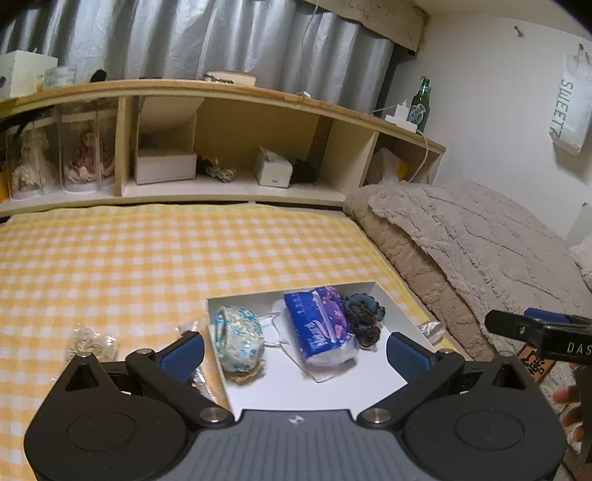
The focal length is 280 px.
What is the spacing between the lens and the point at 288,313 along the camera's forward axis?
44.5cm

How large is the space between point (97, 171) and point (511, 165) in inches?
47.76

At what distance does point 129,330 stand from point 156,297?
0.264 ft

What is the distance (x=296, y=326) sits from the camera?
1.278 feet

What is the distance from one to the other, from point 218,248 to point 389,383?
1.347ft

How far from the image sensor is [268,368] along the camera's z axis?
0.369 m

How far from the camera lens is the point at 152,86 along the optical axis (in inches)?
17.48

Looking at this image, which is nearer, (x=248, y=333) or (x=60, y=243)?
(x=248, y=333)

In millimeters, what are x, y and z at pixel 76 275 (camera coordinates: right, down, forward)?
(-389, 11, 379)

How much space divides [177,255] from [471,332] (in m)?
0.623

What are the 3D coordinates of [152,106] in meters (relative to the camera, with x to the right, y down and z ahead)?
(-0.365, -0.418, 0.547)

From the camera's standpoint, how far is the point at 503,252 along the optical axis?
1.582ft

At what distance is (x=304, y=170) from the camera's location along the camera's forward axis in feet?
3.076

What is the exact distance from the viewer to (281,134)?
0.894 m

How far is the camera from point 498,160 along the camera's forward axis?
0.678 meters

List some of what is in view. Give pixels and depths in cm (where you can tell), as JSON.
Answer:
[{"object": "bed", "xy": [148, 259], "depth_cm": 47.2}, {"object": "crinkly clear wrapper", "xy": [91, 342]}, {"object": "blue tissue pack", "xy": [320, 326], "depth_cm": 37.5}, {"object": "white box", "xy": [392, 307], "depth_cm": 48.2}]

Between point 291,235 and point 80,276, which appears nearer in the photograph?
point 80,276

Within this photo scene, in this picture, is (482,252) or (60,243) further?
(482,252)
